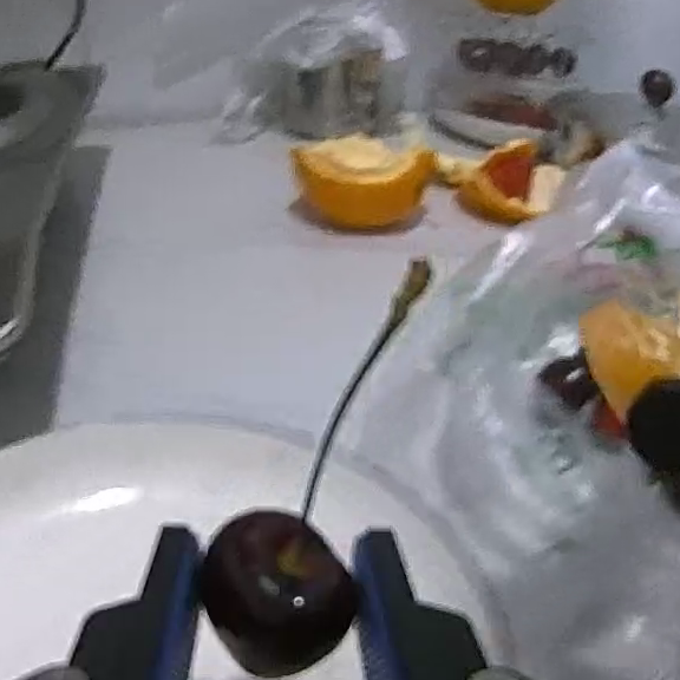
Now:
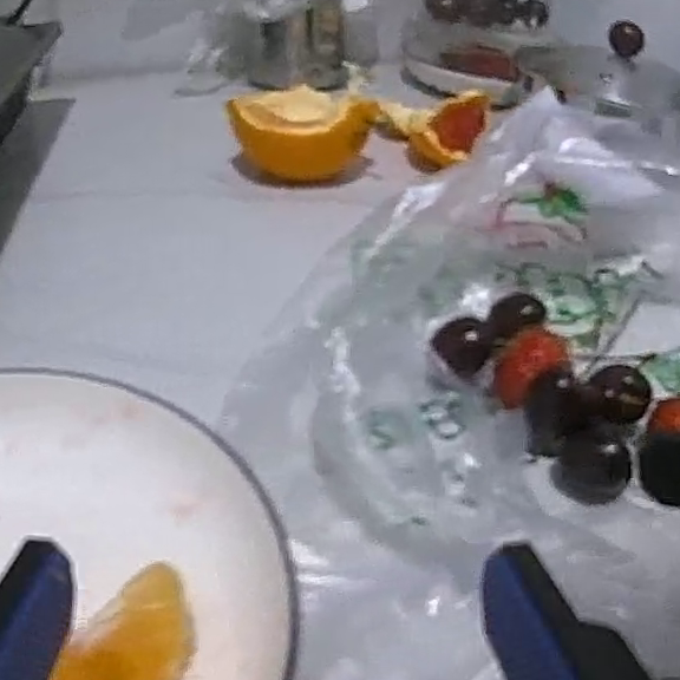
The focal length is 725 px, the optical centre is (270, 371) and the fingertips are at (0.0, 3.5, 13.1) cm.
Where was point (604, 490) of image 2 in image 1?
out of view
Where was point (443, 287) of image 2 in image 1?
[537, 329]
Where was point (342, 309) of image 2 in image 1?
[454, 352]
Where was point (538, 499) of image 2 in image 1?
[657, 523]
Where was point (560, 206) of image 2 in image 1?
[636, 249]
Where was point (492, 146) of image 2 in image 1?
[578, 195]
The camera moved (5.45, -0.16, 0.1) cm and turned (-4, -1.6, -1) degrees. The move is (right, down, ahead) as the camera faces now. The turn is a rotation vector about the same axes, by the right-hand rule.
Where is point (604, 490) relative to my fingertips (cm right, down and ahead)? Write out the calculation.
In image 1: out of view, so can't triangulate
Depth ≈ 23.1 cm
Right of the camera ≈ 11.6 cm
Down from the camera ≈ 4.2 cm
Offset = (right, down, depth) - fingertips = (11.6, 4.2, 23.1) - (0.0, 3.5, 13.1) = (11.6, 0.7, 10.0) cm
Between the fingers? no
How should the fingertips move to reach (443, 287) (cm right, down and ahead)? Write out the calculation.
In image 1: (537, 329)
Lens distortion: too large to triangulate
Depth ≈ 30.5 cm
Right of the camera = (x - centre x) * depth / focal length = (443 - 270) * 30.5 / 725 = 7.3 cm
Down from the camera = (y - centre y) * depth / focal length = (287 - 371) * 30.5 / 725 = -3.5 cm
Offset = (right, down, depth) - fingertips = (7.3, -3.5, 30.5) - (0.0, 3.5, 13.1) = (7.3, -7.0, 17.4) cm
Between the fingers? no
